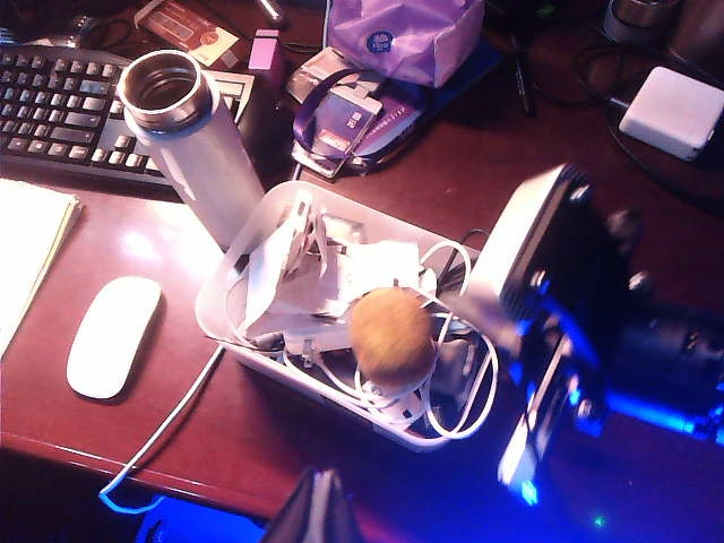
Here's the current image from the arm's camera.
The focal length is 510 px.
**Question:** Dragging a cursor across the photo from the right edge to the left edge, which would it pass first, the kiwi or the steel flask?
**Answer:** The kiwi.

**Question:** If we keep only the pixel columns to the left of the kiwi's center, is the steel flask's center kept?
**Answer:** Yes.

**Question:** Would the white mouse survive a crop that discards the left half of the image?
**Answer:** No.

**Question:** If y coordinates were measured upward from the bottom edge of the photo, which of the white mouse or the steel flask would have the larger y?
**Answer:** The steel flask.

**Question:** Which half of the frame is the better place to drop a tool that must not touch the white mouse, right or left?
**Answer:** Right.

